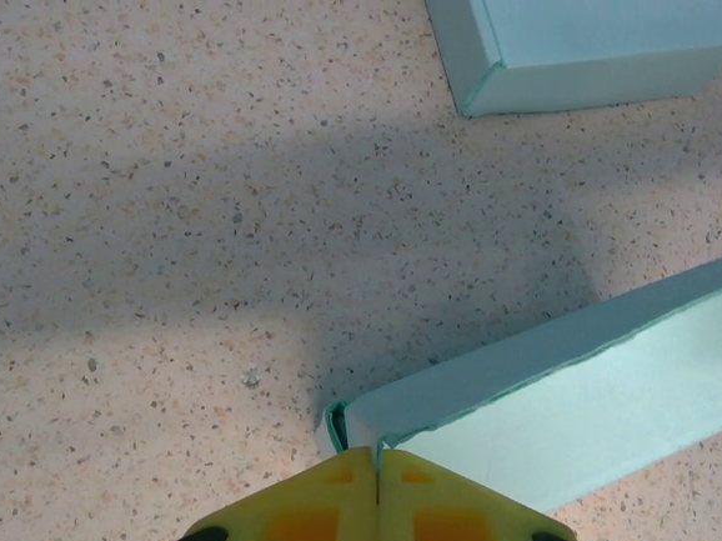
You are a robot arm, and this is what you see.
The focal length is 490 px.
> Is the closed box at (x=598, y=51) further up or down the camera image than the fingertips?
The closed box at (x=598, y=51) is further up in the camera image.
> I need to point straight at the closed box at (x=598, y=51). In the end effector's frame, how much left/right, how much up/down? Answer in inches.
Move the gripper 3.9 inches right and 2.9 inches up.
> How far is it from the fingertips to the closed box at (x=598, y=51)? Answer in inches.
Close to 8.7 inches.
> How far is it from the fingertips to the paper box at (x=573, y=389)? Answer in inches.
Close to 2.0 inches.
